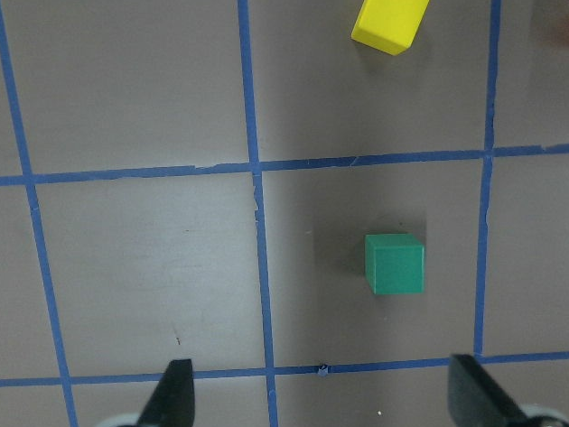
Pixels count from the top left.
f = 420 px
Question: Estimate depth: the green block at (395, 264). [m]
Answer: That's 0.407 meters.

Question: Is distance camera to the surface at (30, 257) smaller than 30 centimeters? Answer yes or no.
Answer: no

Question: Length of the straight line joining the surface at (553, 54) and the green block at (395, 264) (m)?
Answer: Somewhere around 0.261 meters.

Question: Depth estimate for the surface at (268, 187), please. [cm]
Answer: About 44.3 centimeters from the camera.

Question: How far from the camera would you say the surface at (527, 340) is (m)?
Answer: Close to 0.478 meters.

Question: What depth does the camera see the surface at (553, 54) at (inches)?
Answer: Close to 16.3 inches.

